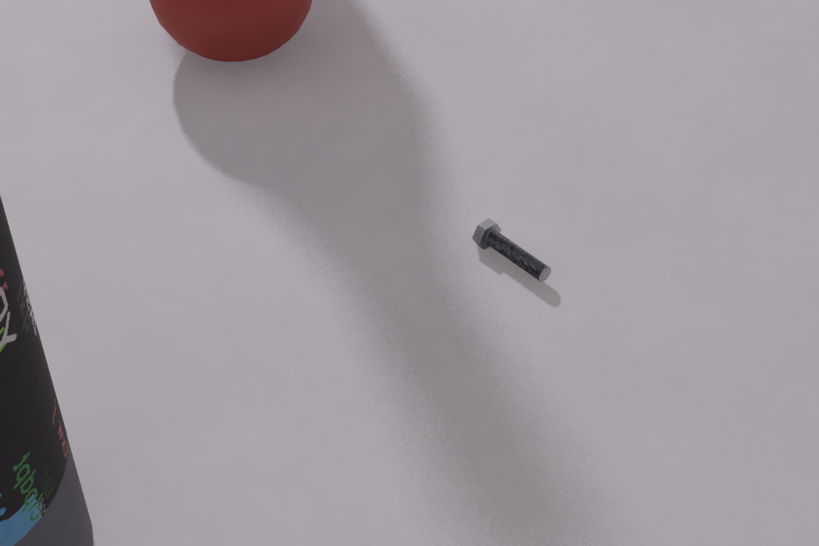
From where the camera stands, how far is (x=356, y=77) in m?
0.530

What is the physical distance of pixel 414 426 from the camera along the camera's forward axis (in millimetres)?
392

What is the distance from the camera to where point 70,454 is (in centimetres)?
33.9

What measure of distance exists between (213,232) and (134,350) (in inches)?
2.41

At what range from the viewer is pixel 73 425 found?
0.393 meters

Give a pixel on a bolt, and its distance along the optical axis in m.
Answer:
[509,249], 0.442 m

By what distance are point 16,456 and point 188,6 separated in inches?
9.72

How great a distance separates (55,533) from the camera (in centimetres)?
32.8

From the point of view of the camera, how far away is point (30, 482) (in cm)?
30.9

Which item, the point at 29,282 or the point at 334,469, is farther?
the point at 29,282

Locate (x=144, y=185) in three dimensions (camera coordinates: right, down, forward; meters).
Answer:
(-0.099, -0.033, 0.478)

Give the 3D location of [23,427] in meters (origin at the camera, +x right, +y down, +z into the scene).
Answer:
(-0.090, 0.036, 0.300)

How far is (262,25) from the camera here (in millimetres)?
505

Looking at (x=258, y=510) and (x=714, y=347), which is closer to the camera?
(x=258, y=510)

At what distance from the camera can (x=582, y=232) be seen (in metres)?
0.458

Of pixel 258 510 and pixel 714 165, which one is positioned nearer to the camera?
pixel 258 510

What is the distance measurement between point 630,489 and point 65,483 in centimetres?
16.0

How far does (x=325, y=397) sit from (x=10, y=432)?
4.89 inches
